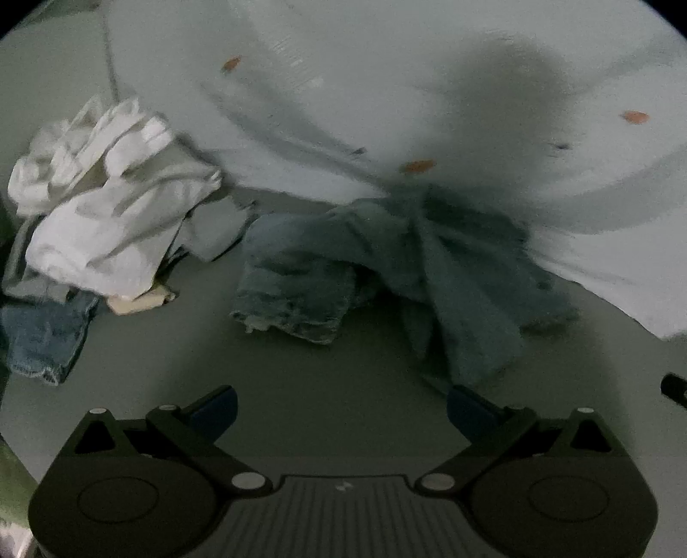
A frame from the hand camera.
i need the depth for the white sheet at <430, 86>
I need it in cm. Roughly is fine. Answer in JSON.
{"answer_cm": 44}
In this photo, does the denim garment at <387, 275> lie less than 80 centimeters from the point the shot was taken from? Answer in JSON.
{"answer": true}
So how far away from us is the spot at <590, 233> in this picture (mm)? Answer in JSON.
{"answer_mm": 473}
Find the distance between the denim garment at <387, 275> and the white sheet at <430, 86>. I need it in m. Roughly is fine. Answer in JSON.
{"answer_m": 0.35}
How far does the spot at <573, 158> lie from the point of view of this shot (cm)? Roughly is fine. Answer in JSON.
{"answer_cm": 40}
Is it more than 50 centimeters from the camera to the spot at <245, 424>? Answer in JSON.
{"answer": false}
